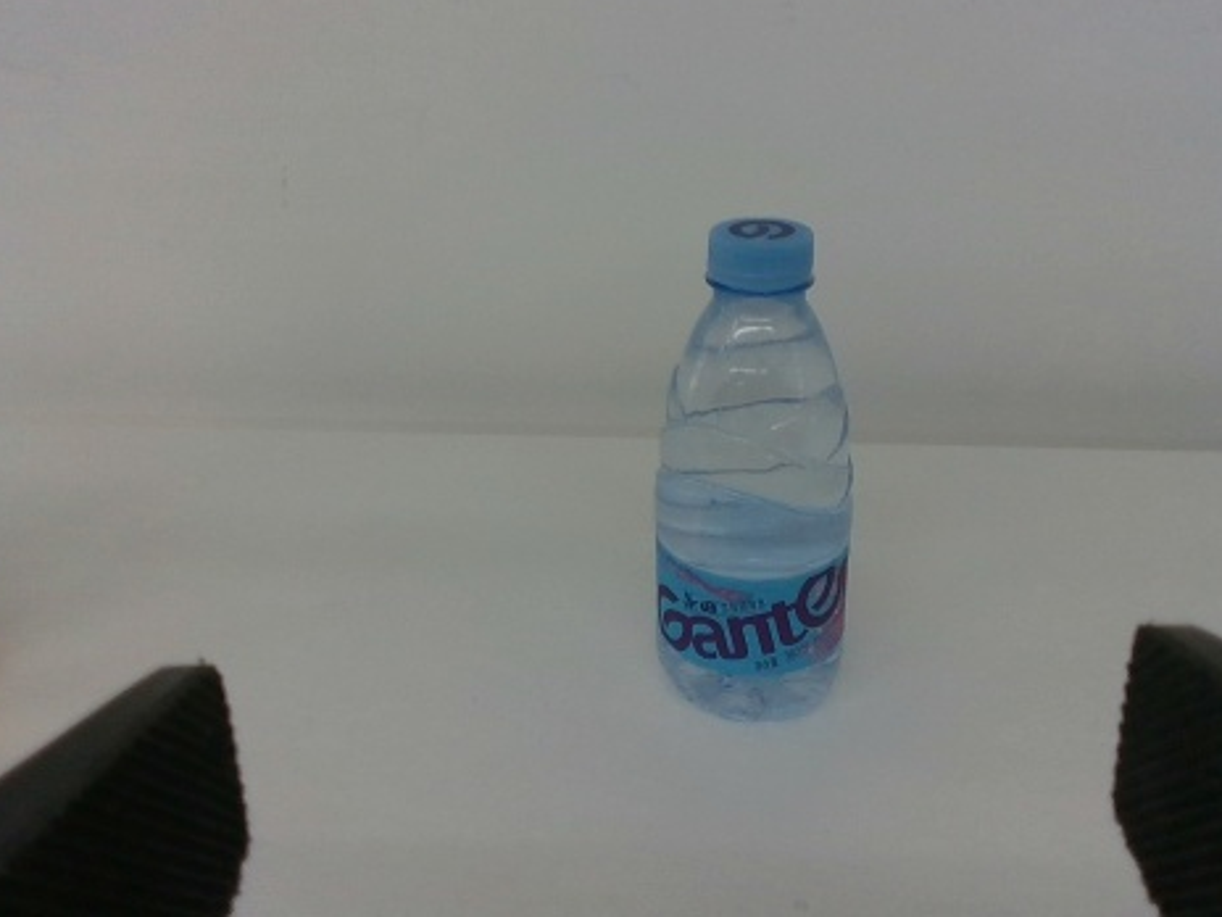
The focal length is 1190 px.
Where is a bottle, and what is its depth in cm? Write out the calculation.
Location: (757, 470)
Opposite edges: (754, 220), (754, 718)
Apparent size = 718 - 220 = 498 px
Real size ≈ 16.0 cm
Distance = focal length × real size / apparent size = 1190 × 16.0 / 498 = 38.2 cm
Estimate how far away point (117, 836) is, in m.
0.10
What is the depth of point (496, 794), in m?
0.37
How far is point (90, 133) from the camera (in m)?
0.61
